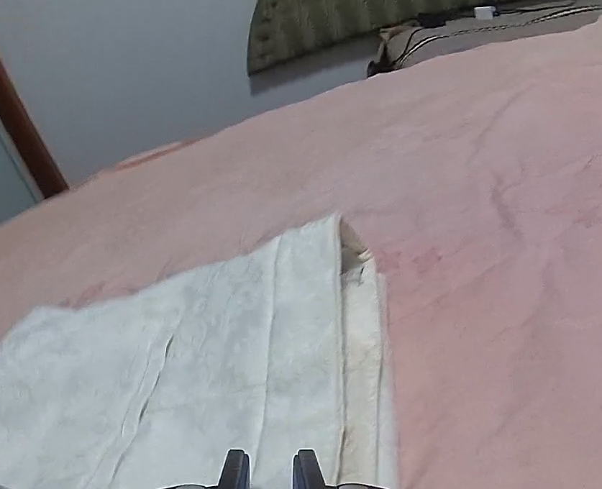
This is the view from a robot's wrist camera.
**I'd like the distance from the camera to the surface at (177,330).**
209 mm

**From the camera, how far is the surface at (568,306)?**
228 mm

**Report the point-to-point distance between the surface at (8,273) and the surface at (137,195).**
193 mm

**I need to know which is nearer the camera, the surface at (8,273) or the surface at (420,40).**
the surface at (8,273)

**Ranking the surface at (385,81) and the surface at (413,270) by distance from the camera, which comes out farther?**
the surface at (385,81)

